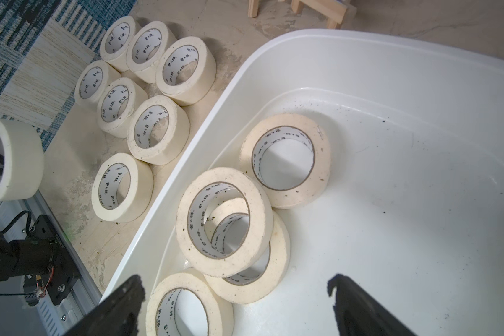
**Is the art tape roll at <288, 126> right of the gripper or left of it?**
right

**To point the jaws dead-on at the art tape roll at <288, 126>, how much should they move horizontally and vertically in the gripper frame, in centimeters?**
right: 6.4 cm; up: 2.4 cm

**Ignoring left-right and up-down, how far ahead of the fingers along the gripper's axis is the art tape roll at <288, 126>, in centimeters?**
approximately 20.3 cm

